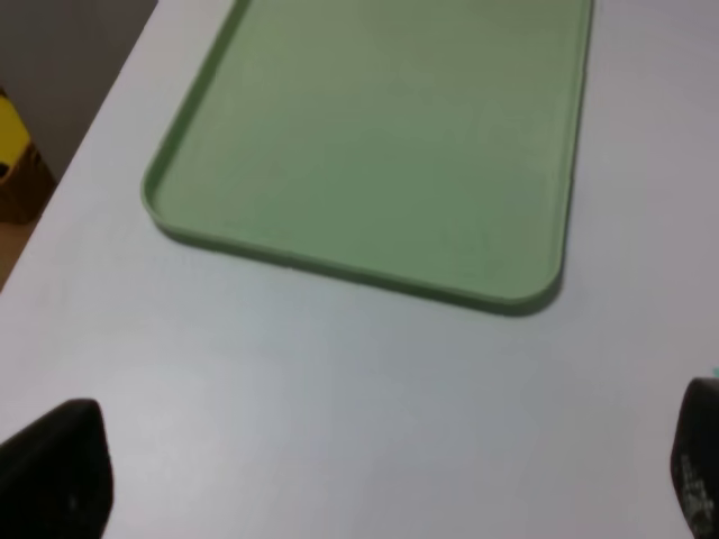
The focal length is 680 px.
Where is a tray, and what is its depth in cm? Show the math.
Position in the image: (383, 143)
Edge pixels: (178, 113), (572, 158)
Span in pixels = sqrt((572 - 178)^2 + (158 - 113)^2) = 397 px
True span ≈ 27.0 cm
Distance = focal length * true span / span in pixels = 680 * 27.0 / 397 = 46.2 cm
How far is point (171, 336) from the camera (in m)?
0.396
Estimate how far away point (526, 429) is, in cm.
36.5
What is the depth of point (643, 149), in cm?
46.7
